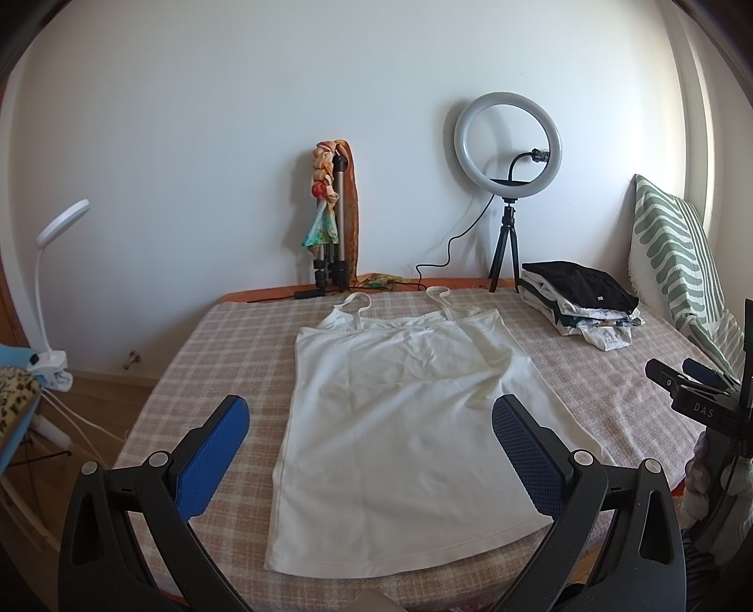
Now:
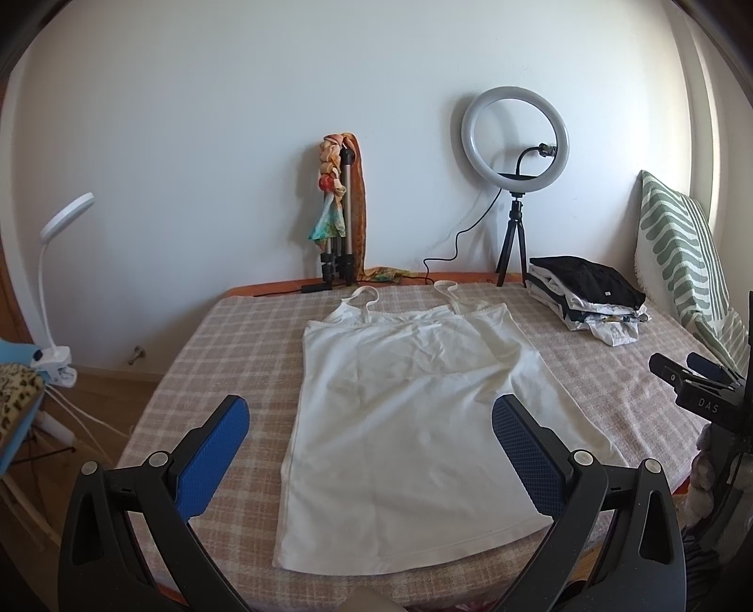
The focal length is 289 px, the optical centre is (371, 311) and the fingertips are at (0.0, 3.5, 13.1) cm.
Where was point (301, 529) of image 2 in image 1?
[292, 533]
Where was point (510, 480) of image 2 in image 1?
[501, 485]
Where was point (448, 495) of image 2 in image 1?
[438, 499]
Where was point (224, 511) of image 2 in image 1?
[217, 515]
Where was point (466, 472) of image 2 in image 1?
[456, 477]
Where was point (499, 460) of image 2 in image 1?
[492, 464]
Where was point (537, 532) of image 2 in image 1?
[527, 536]
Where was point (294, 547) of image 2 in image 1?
[285, 550]
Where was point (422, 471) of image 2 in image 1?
[412, 476]
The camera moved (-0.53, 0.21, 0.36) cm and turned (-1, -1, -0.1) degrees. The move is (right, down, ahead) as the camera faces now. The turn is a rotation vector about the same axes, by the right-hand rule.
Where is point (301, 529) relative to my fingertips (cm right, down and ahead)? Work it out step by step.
In image 1: (292, 533)
Lens distortion: too large to triangulate
Depth by eye ≈ 19.6 cm
Right of the camera ≈ -6.2 cm
Down from the camera ≈ 19.2 cm
From the fingertips = (right, down, depth) − fingertips = (-6.2, 19.2, 19.6) − (0.0, 3.5, 13.1) = (-6.2, 15.7, 6.5) cm
If I closed now, would that point be between the fingertips? no
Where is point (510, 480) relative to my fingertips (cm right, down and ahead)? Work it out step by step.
In image 1: (501, 485)
Lens distortion: too large to triangulate
Depth by eye ≈ 22.7 cm
Right of the camera ≈ 13.8 cm
Down from the camera ≈ 16.8 cm
From the fingertips = (right, down, depth) − fingertips = (13.8, 16.8, 22.7) − (0.0, 3.5, 13.1) = (13.8, 13.3, 9.6) cm
If I closed now, would that point be between the fingertips? no
